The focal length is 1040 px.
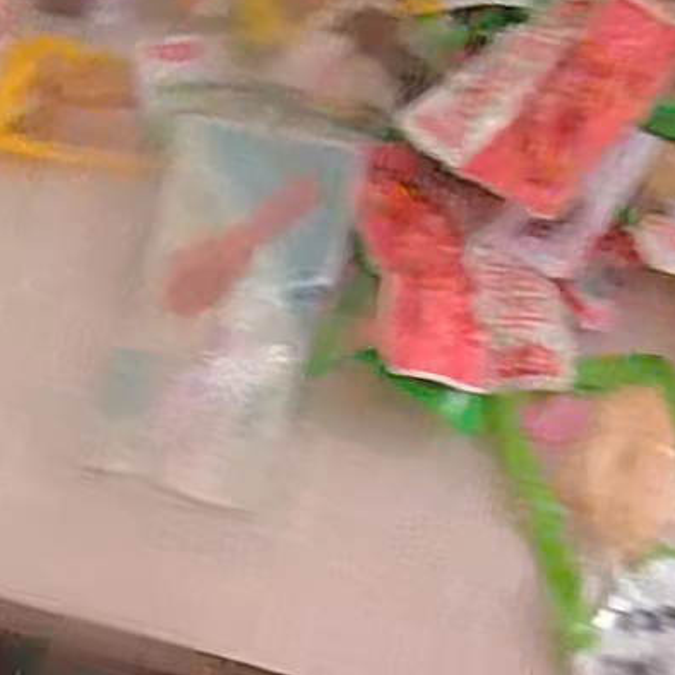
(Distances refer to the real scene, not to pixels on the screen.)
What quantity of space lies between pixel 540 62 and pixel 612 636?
0.796 feet

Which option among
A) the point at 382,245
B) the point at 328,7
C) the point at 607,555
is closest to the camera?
the point at 607,555

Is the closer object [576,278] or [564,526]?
[564,526]

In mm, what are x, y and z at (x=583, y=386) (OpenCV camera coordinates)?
(98, 19, 431)

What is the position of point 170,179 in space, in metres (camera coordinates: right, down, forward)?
(-0.074, -0.071, 0.457)

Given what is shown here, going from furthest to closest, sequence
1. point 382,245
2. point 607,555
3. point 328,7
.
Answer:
point 328,7, point 382,245, point 607,555

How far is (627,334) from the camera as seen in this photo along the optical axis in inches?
17.34

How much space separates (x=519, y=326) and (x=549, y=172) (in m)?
0.08

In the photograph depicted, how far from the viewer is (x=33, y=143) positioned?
47.0cm

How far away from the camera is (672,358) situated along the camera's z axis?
439mm

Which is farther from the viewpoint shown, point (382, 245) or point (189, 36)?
point (189, 36)

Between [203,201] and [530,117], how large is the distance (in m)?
0.15

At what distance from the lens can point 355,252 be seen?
43.8cm

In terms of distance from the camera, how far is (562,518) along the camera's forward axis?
400 mm

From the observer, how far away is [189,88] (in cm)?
49.0

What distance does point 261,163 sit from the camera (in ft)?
1.51

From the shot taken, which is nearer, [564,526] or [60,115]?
[564,526]

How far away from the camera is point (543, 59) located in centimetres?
46.8

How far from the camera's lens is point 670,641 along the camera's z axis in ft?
1.26

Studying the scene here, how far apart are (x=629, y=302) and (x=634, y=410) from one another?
4.8cm

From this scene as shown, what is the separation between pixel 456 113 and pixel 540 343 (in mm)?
113

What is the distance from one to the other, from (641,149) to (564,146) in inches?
1.31

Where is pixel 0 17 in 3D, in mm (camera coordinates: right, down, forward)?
(-172, -164, 516)
